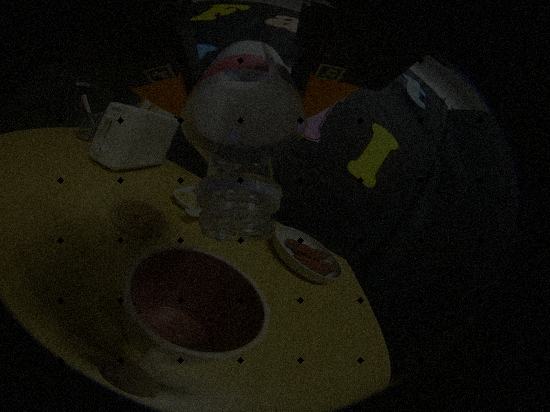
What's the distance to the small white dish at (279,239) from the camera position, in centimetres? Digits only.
44.0
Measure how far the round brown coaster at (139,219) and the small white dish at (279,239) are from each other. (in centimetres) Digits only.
30.7
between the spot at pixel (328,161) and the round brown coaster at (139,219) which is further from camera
spot at pixel (328,161)
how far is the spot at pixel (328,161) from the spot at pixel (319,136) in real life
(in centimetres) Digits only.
11.0
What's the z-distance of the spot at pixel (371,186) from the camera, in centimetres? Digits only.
74.1
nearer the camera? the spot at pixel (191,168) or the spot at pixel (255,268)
spot at pixel (255,268)
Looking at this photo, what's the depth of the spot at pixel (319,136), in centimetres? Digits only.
64.7
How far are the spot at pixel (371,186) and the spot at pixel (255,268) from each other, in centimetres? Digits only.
66.2
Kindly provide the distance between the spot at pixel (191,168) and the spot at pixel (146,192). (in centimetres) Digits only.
33.4
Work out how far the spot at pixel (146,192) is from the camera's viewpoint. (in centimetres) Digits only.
32.2
